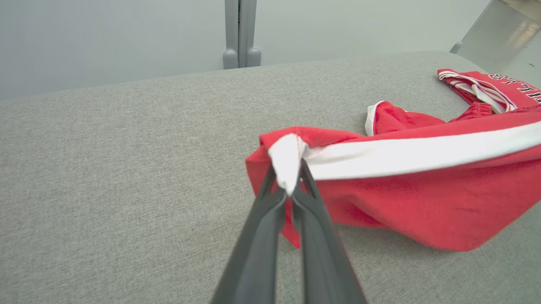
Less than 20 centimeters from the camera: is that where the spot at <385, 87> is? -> No
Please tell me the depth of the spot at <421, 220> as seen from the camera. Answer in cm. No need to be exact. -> Roughly 16 centimeters.
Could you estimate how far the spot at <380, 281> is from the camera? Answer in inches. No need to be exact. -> It's about 8 inches away.
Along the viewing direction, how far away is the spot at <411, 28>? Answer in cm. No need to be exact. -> 79 centimeters from the camera.
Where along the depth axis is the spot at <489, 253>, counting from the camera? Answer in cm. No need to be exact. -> Close to 22 centimeters.
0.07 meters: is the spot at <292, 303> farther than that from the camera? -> Yes
